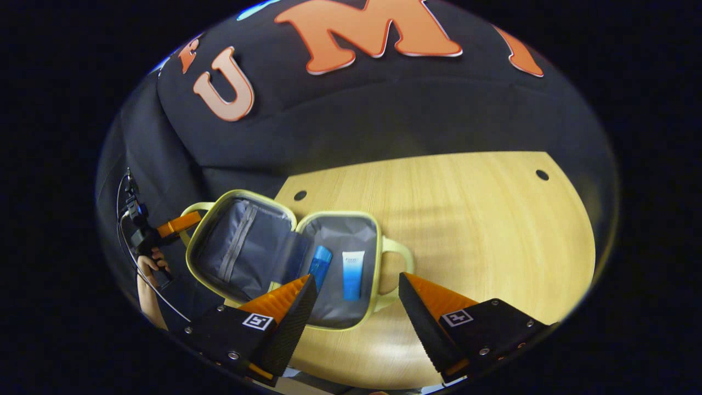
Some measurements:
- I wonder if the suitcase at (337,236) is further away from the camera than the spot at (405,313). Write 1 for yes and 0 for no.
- 1
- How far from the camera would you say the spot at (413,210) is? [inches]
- Depth: 17.3 inches.
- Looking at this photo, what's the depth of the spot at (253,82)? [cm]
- Roughly 32.1 centimetres from the viewpoint.
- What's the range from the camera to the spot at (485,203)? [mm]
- That's 370 millimetres.
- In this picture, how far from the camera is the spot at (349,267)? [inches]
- Estimated at 14.1 inches.
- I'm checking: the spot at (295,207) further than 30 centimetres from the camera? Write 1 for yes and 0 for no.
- 1
